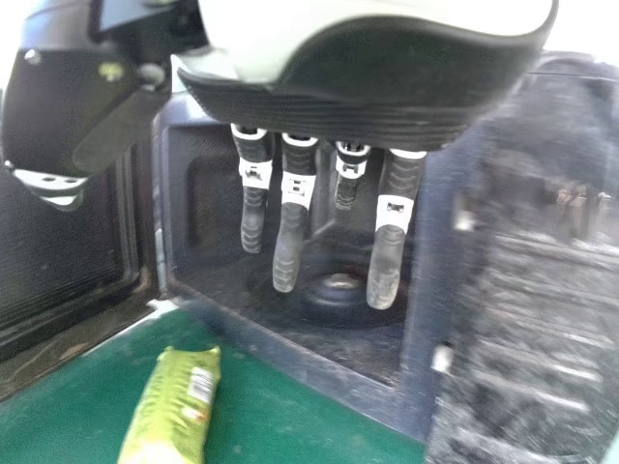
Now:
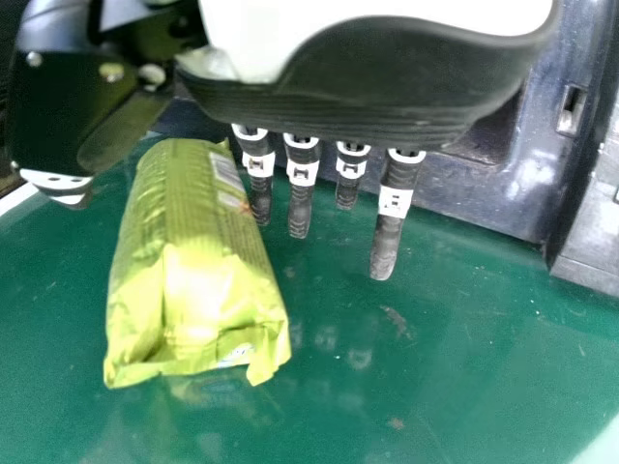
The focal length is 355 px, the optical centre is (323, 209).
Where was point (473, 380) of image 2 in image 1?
out of view
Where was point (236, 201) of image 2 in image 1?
[196, 413]
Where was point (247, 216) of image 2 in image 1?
[198, 424]
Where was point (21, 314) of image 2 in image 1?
[79, 443]
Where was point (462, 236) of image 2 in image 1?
[370, 433]
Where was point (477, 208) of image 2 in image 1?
[384, 414]
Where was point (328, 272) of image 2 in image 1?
[260, 451]
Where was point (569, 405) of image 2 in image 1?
out of view
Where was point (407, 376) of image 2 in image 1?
out of view
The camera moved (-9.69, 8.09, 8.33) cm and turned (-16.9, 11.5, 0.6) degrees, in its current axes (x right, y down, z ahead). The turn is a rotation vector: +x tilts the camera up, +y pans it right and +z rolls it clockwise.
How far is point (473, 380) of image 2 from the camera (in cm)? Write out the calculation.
In image 1: out of view, so can't triangulate
Depth by eye ≈ 12.0 cm
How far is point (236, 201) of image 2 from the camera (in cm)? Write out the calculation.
In image 1: (196, 413)
Lens distortion: too large to triangulate
Depth by eye ≈ 13.5 cm
